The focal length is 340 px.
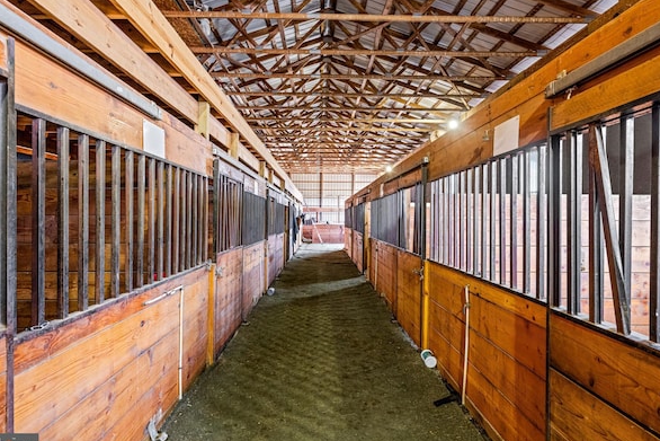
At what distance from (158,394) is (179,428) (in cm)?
27

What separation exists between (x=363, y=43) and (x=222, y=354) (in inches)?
280

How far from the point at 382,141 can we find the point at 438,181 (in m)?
11.2

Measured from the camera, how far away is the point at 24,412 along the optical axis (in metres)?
1.08

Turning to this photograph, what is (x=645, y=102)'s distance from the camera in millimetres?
1072

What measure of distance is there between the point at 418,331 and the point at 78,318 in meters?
3.03

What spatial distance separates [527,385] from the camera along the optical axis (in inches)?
68.5

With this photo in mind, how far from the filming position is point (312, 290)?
21.4ft

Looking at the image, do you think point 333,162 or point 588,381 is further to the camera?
point 333,162

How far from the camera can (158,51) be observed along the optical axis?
6.60 feet

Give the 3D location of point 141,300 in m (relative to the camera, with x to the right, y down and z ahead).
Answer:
(-1.03, 0.44, 1.85)

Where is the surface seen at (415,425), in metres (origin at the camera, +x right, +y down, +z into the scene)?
(0.55, 1.34, 2.26)

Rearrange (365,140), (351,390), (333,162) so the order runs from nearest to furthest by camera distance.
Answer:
(351,390) < (365,140) < (333,162)

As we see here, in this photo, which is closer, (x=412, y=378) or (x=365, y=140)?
(x=412, y=378)

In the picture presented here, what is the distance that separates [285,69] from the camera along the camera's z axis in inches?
288

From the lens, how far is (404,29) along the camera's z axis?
6.52 m

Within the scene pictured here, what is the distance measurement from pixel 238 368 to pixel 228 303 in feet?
2.47

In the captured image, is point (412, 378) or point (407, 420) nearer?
point (407, 420)

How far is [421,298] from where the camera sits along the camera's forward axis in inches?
134

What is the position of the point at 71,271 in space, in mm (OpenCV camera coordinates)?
(-1555, 305, 2015)

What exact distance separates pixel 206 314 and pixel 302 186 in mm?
20043

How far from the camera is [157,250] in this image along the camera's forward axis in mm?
2202

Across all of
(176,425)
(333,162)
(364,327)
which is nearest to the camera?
(176,425)
